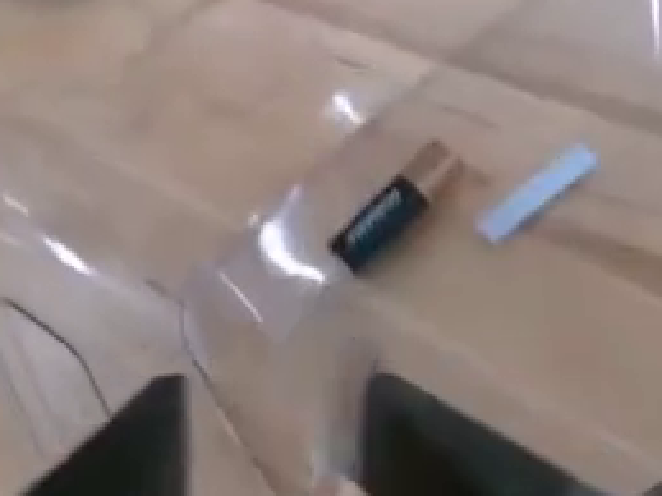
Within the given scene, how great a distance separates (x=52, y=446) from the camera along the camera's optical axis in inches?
11.44

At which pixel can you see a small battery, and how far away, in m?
(379,223), 0.273 m

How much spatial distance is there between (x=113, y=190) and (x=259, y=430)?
0.123m

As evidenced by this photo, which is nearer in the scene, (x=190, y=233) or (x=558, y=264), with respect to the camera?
(x=558, y=264)

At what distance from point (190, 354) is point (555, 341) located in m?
0.120

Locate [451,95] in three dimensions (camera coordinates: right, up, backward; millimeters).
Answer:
(40, 52, -298)

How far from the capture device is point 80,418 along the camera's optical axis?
292 millimetres

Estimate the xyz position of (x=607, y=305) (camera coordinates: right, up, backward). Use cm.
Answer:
(7.8, -1.7, -25.2)

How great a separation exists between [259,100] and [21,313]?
5.01 inches

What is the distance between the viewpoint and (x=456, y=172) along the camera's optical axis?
11.16 inches

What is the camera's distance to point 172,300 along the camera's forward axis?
0.301 meters

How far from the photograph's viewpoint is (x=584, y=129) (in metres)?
0.276

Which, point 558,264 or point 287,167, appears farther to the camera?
point 287,167

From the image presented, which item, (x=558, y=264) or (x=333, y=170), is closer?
(x=558, y=264)

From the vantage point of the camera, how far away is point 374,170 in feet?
0.970

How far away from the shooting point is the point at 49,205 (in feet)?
1.116

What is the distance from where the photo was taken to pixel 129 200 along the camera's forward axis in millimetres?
326

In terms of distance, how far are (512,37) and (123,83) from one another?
0.161 meters
